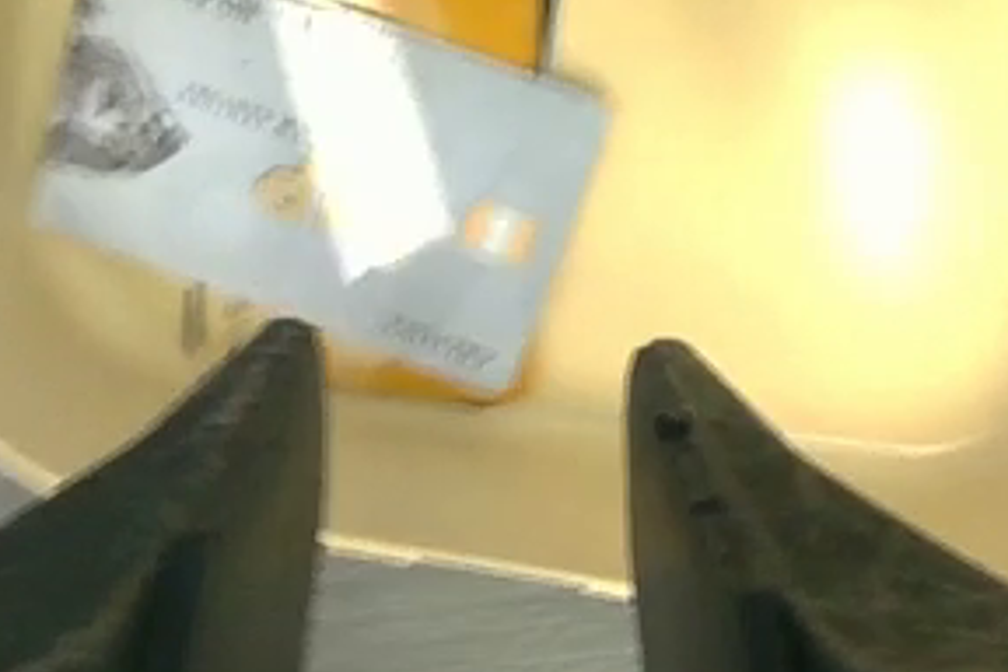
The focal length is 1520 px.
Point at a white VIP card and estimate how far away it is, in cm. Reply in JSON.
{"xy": [302, 155], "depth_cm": 24.9}
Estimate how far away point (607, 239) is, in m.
0.249
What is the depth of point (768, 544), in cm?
8.9
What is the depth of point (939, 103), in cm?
23.6
